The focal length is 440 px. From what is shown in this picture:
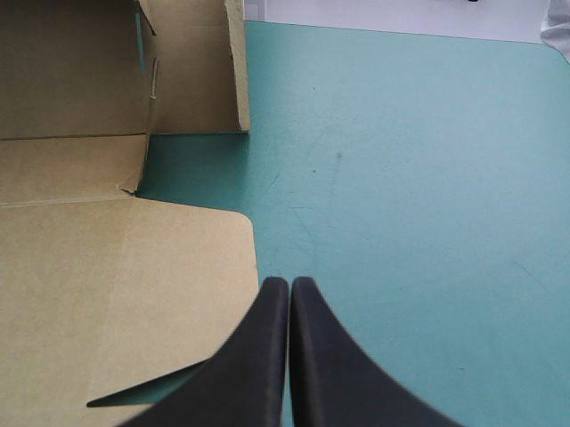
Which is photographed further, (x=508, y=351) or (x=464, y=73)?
(x=464, y=73)

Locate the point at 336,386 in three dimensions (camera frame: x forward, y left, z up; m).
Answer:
(0.070, -0.008, -0.031)

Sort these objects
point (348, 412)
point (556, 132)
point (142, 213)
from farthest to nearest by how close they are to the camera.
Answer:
point (556, 132) > point (142, 213) > point (348, 412)

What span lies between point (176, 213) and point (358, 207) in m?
0.155

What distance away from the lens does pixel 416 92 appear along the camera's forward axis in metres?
0.548

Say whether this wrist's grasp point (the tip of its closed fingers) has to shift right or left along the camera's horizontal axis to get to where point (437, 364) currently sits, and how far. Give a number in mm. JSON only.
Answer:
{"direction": "right", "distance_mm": 94}

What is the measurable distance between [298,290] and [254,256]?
0.229 m

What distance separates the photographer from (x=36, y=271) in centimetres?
31.6

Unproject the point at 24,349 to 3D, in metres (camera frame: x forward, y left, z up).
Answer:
(0.272, 0.159, -0.096)

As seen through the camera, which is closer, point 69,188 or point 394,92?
point 69,188

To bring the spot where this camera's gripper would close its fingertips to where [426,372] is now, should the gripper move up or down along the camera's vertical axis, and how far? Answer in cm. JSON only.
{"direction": "down", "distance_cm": 7.8}

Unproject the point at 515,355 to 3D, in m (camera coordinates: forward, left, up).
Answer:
(0.283, -0.147, -0.104)

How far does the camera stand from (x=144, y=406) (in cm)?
25.0

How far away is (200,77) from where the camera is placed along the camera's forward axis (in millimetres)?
461

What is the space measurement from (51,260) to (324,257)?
0.202 metres

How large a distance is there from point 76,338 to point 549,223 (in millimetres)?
374

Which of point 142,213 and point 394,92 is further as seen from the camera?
point 394,92

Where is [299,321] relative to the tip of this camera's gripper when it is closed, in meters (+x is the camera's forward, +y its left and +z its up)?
(-0.028, -0.002, 0.005)

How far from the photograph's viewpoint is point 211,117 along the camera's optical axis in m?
0.468

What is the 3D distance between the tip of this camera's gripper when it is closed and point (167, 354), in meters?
0.179

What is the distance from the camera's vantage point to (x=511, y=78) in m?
0.585

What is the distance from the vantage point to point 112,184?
0.390m

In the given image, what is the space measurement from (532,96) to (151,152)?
1.502 feet

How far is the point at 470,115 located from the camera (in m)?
0.509

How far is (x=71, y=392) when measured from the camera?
0.830 feet

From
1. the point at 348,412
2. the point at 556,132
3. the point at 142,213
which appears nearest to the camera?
the point at 348,412

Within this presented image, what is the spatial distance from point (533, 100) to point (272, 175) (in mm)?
355
